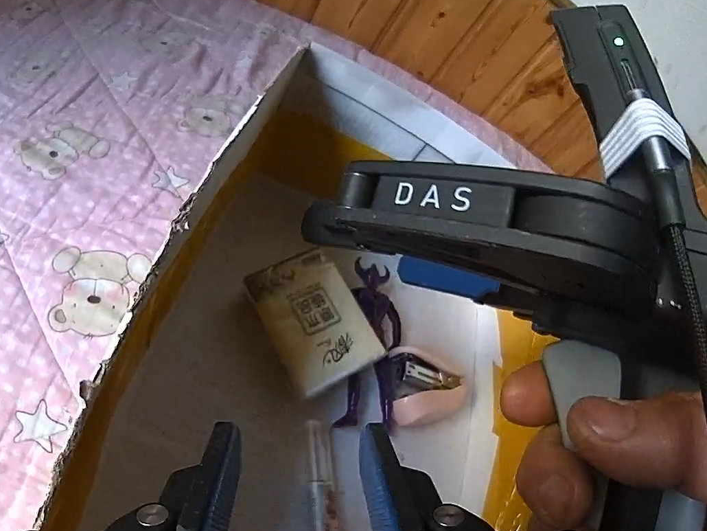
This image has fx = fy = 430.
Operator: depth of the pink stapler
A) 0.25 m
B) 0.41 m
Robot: A)
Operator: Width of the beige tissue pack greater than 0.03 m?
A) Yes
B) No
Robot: A)
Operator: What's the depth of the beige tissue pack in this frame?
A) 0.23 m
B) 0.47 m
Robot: A)
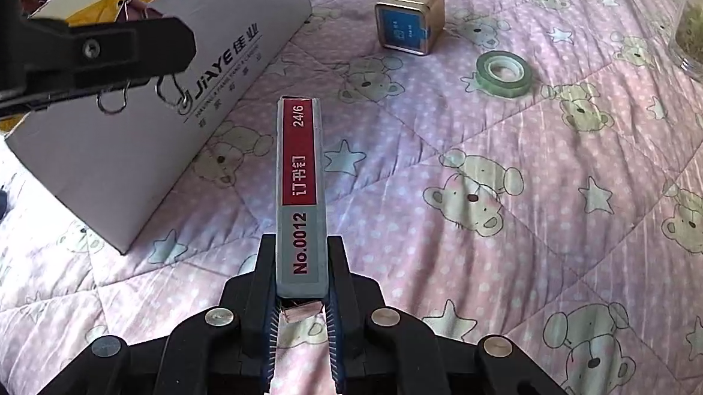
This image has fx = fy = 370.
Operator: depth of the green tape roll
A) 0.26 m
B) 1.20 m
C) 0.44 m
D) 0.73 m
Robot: A)
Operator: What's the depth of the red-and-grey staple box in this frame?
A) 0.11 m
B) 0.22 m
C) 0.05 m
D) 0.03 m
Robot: A)
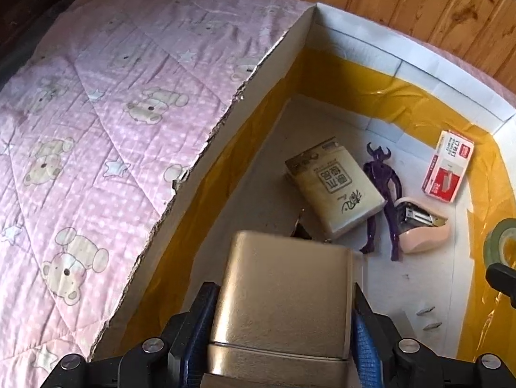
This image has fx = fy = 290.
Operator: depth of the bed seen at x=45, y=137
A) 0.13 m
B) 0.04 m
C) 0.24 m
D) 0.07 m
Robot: C)
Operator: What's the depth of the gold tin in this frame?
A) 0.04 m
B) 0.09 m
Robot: B)
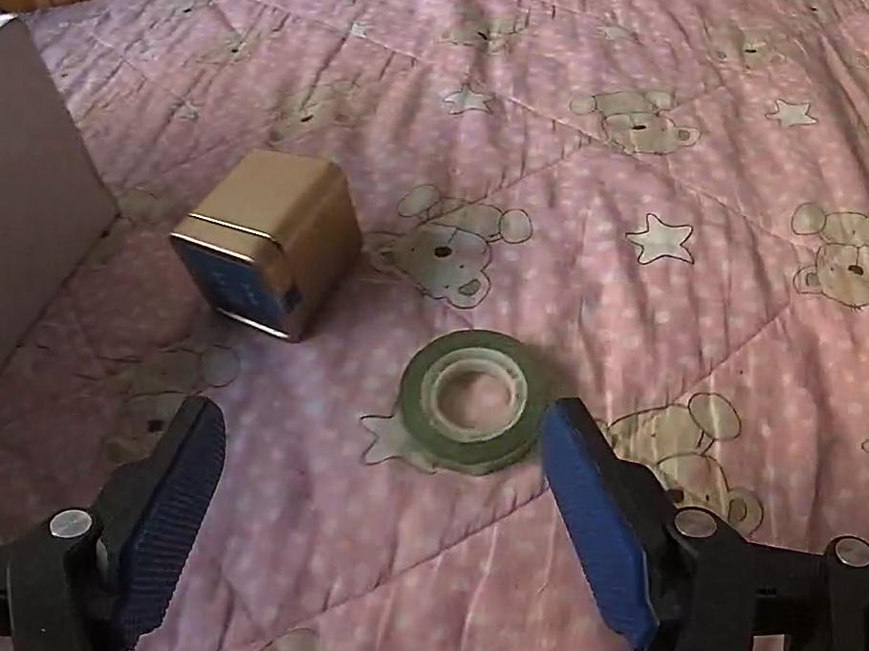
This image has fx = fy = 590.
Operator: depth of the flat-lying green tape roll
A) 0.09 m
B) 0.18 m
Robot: B)
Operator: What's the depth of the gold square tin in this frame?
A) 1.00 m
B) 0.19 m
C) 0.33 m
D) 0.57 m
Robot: B)
